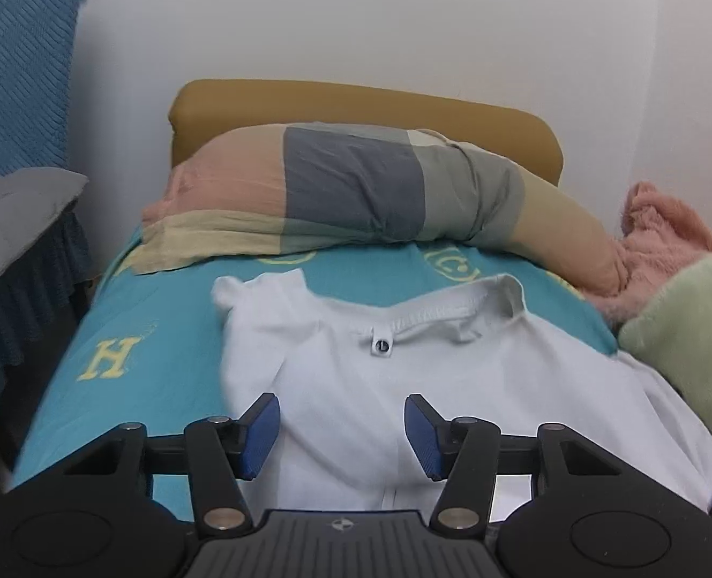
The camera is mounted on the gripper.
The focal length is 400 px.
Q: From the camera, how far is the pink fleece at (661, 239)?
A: around 559 mm
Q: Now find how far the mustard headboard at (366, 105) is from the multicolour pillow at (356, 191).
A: around 355 mm
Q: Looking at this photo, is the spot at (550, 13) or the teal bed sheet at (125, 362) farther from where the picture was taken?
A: the spot at (550, 13)
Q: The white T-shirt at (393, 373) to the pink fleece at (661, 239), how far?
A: around 619 mm
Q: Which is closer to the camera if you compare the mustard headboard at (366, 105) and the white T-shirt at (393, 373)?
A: the white T-shirt
